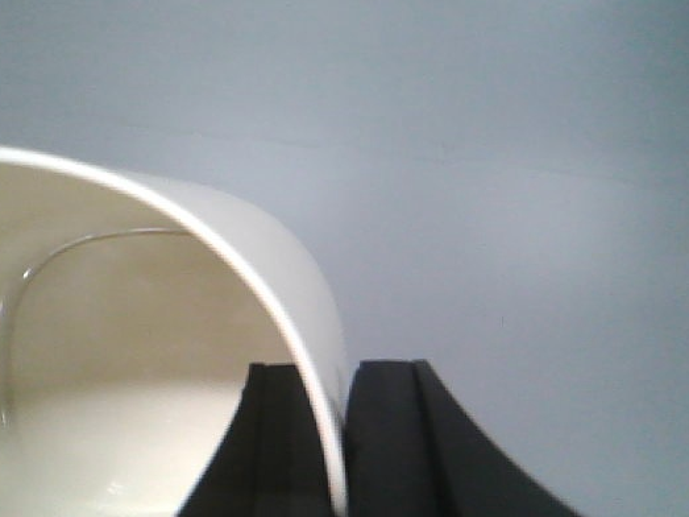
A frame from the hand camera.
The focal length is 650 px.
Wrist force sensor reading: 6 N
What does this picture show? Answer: A close, slightly blurry view of a round, cream-white hollow object at the left, with a dark black part at the bottom and a plain grey-blue surface behind.
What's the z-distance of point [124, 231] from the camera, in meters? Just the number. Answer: 0.155
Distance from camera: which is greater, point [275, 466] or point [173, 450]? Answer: point [173, 450]
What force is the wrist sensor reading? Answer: 6 N
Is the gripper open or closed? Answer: Can't tell from this view
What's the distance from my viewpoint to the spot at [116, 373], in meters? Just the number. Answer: 0.170
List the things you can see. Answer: Round cream-white hollow object, black part, grey-blue surface
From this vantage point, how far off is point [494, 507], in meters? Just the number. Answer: 0.074
